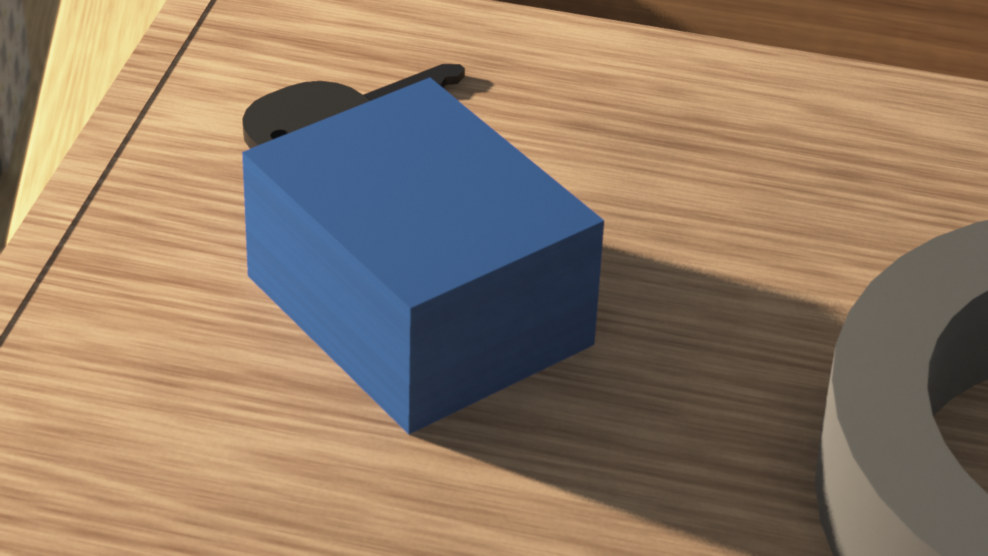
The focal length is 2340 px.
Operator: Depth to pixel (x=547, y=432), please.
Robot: 41.6 cm
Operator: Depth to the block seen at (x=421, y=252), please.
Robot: 40.7 cm
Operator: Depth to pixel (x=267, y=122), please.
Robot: 48.0 cm
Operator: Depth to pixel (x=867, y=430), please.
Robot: 38.4 cm
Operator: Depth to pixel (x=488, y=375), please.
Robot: 42.0 cm
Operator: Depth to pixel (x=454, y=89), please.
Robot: 49.6 cm
